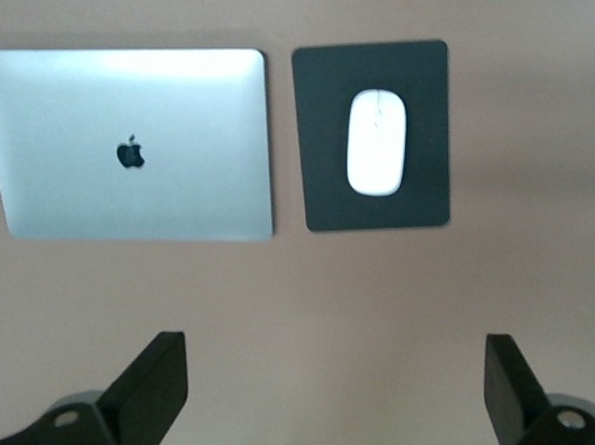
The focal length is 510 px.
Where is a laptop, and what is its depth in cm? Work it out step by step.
Location: (136, 143)
Opposite edges: (123, 50), (123, 237)
Apparent size = 237 - 50 = 187 px
True size ≈ 21.0 cm
Depth = focal length · true size / apparent size = 510 · 21.0 / 187 = 57.3 cm
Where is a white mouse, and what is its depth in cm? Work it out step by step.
Location: (379, 113)
Opposite edges: (376, 89), (376, 195)
Apparent size = 195 - 89 = 106 px
True size ≈ 11.4 cm
Depth = focal length · true size / apparent size = 510 · 11.4 / 106 = 54.8 cm
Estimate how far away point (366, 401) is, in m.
0.645
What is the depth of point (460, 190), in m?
0.571
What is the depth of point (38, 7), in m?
0.518
